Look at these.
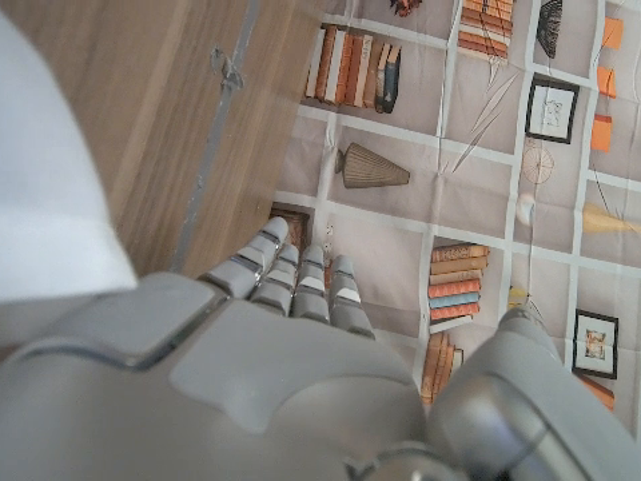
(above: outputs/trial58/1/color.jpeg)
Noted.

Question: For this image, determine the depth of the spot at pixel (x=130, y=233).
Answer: 7.0 inches

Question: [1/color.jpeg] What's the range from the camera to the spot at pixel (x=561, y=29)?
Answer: 21.1 inches

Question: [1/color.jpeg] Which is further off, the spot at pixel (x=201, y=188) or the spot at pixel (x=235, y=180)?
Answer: the spot at pixel (x=235, y=180)

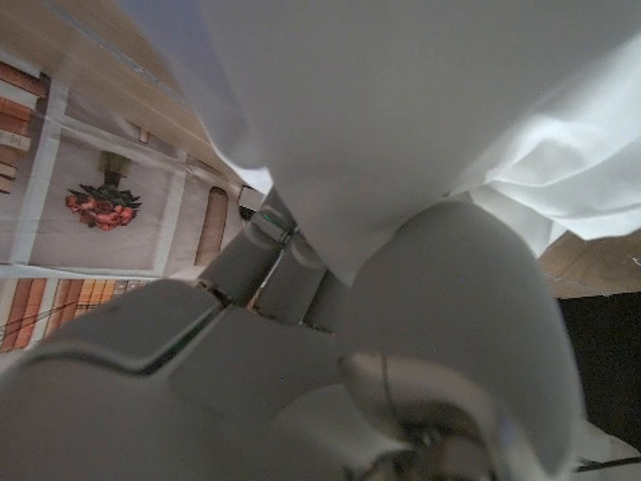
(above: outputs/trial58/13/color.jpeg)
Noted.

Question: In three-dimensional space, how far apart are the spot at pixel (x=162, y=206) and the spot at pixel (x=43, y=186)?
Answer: 6.2 inches

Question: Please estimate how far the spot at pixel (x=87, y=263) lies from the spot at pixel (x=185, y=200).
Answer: 7.1 inches

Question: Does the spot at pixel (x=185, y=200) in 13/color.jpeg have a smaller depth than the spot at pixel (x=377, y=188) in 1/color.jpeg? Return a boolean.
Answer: false

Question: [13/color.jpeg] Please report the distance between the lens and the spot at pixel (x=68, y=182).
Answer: 18.6 inches

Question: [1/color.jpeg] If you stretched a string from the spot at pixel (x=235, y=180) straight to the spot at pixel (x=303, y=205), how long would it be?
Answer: 7.8 inches

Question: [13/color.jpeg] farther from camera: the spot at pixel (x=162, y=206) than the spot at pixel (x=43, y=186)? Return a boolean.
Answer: true

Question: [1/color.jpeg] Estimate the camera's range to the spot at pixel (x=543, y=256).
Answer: 20.0 inches

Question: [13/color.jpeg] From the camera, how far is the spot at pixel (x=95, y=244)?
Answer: 20.1 inches

